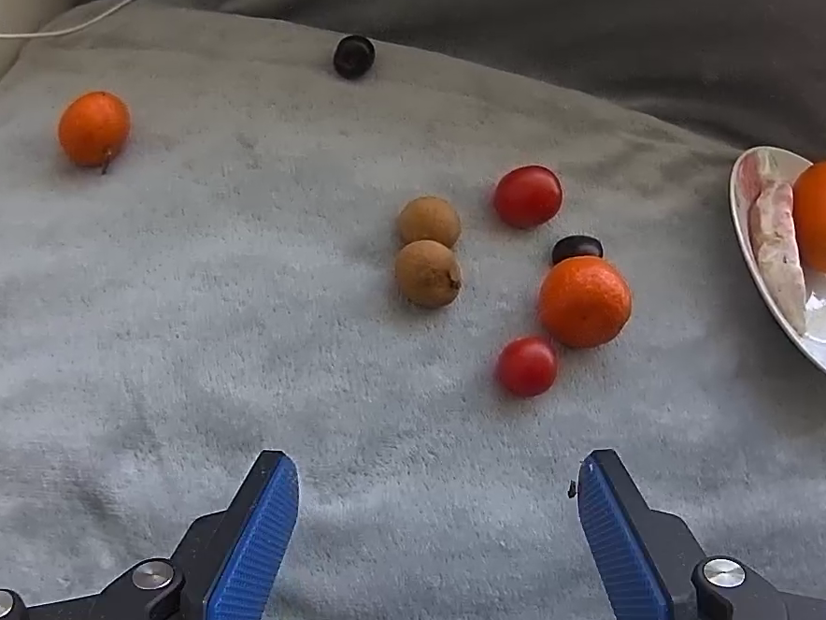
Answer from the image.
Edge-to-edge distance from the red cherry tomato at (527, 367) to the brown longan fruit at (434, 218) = 5.4 cm
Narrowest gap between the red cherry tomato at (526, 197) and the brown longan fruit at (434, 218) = 2.6 cm
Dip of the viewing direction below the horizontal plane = 61°
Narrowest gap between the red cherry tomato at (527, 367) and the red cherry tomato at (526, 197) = 6.6 cm
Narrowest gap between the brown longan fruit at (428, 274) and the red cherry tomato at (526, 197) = 4.5 cm
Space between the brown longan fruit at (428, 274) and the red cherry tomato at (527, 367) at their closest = 3.1 cm
